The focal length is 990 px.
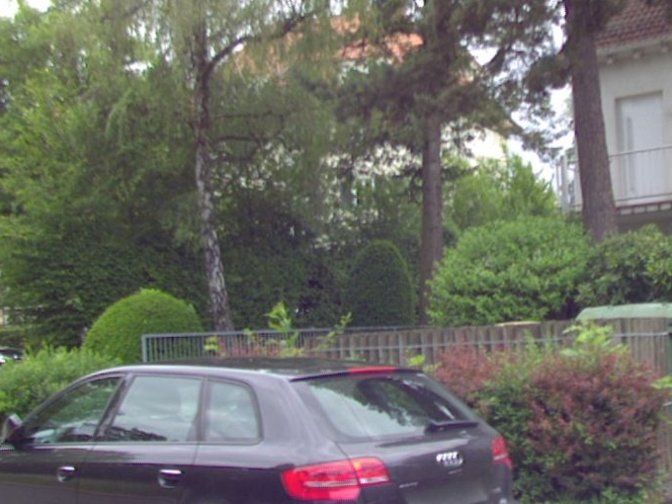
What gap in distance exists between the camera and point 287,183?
80.7 ft

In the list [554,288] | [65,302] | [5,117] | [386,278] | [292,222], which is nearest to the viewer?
[554,288]

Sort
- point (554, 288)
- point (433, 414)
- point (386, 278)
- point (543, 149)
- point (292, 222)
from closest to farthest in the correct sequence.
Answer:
point (433, 414)
point (554, 288)
point (386, 278)
point (292, 222)
point (543, 149)

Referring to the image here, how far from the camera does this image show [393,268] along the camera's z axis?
23.8m

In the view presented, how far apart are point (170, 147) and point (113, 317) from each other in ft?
16.1

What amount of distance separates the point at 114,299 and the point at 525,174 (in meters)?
27.4

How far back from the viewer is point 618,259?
12373mm

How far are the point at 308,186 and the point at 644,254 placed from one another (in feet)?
40.7

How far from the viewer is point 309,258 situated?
26.2 m

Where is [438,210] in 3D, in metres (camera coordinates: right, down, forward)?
(3.00, -1.16, 28.73)

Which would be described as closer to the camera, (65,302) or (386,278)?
(65,302)

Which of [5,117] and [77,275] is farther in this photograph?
[5,117]

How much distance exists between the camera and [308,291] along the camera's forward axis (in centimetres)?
2579

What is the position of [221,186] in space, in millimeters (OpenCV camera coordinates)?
(-2710, -1521, 24175)

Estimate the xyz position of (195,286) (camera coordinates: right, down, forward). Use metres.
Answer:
(-3.06, 0.76, 21.84)

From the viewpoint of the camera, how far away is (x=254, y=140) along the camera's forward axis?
2300 centimetres

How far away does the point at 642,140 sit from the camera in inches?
777

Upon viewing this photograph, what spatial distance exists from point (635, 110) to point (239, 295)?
9689 mm

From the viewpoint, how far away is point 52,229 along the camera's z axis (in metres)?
19.1

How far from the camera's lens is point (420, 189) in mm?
28901

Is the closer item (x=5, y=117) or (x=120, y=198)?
(x=120, y=198)

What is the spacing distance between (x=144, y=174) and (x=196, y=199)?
1.73 metres

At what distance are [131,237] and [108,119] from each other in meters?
2.43
